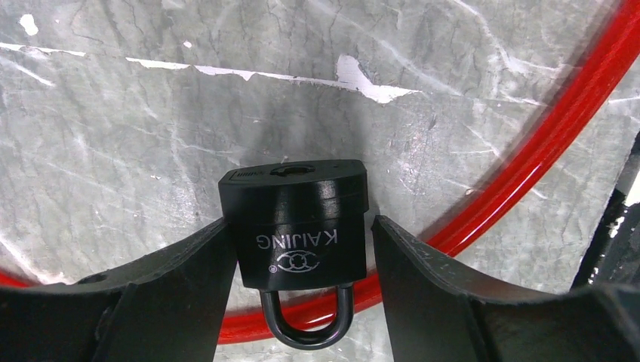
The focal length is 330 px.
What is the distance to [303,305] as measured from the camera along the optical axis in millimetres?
163

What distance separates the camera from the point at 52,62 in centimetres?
13.0

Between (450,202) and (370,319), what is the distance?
7.5cm

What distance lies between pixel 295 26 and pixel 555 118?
113 mm

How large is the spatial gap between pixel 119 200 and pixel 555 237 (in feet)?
0.683

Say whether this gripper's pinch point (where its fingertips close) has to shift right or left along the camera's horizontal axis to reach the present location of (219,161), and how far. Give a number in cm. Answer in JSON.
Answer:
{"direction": "left", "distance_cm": 3.8}

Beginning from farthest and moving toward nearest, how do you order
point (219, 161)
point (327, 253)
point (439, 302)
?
1. point (219, 161)
2. point (327, 253)
3. point (439, 302)

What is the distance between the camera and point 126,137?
0.459 ft

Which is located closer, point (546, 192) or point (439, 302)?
point (439, 302)

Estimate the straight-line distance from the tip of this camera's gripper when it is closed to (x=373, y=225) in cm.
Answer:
3.1

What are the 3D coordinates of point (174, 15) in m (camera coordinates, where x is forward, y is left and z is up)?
(0.125, 0.056, 0.065)

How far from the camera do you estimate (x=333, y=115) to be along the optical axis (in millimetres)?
137

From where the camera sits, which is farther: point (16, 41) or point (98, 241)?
point (98, 241)

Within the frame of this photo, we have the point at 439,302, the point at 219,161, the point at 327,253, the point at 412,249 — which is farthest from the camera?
the point at 219,161

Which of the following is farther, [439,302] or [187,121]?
[187,121]

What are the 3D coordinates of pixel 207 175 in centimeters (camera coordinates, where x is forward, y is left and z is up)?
(14.6, 5.0, 0.3)

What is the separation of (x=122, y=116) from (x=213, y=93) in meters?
0.041

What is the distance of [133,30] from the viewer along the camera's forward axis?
12.6cm

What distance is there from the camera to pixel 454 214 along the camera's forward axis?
152 mm

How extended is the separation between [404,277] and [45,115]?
15.7cm

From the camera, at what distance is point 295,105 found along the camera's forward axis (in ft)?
0.446

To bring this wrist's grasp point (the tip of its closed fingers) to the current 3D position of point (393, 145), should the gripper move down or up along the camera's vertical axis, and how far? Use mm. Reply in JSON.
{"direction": "up", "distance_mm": 34}

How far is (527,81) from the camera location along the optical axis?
0.133 meters

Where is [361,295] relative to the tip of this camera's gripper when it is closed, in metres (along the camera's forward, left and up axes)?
(0.010, -0.027, -0.038)

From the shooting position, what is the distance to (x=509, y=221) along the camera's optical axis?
154 mm

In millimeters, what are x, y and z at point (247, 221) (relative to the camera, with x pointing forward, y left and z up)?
(121, 27, -14)

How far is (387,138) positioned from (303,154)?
3.7 centimetres
